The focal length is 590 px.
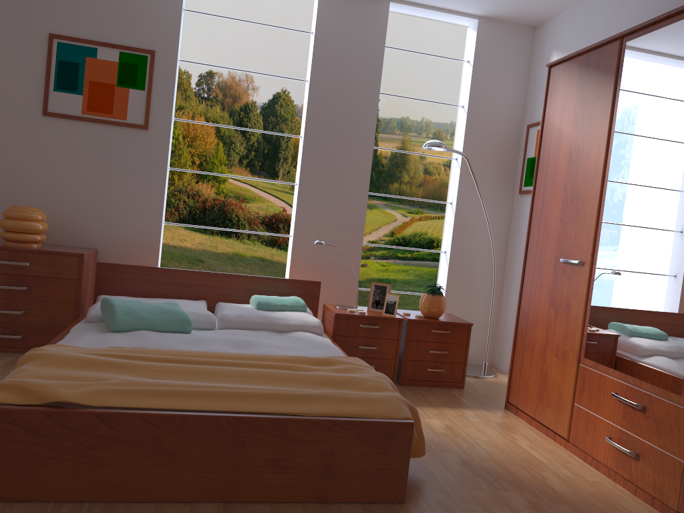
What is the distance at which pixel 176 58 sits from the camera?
3.92 metres

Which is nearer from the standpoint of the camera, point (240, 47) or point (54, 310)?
point (54, 310)

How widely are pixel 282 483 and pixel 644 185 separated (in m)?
1.90

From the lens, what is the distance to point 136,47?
12.6 ft

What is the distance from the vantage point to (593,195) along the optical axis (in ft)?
9.35

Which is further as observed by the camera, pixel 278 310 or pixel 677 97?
pixel 278 310

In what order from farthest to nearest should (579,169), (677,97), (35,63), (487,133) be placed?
(487,133), (35,63), (579,169), (677,97)

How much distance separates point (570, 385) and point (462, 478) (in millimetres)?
844

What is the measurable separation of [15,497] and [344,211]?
2843 mm

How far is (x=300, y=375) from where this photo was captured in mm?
2377

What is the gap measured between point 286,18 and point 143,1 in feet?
8.15

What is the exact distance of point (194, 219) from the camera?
6035 mm

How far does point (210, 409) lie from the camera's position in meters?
1.97

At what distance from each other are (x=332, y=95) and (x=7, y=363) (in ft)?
8.64

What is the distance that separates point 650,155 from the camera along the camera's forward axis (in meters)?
2.49

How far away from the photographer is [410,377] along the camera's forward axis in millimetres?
3715

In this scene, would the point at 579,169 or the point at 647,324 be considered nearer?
the point at 647,324

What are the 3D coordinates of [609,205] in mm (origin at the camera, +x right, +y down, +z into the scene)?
(1229, -235, 2722)

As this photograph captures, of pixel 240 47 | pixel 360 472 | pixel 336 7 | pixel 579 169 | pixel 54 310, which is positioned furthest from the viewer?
pixel 240 47

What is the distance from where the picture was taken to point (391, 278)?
6.34 metres

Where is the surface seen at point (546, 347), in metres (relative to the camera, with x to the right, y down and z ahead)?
(1.07, 0.48, 3.12)

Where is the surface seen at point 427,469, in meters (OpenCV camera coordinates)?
(0.35, 0.88, 2.44)

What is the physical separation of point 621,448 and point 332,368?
49.3 inches
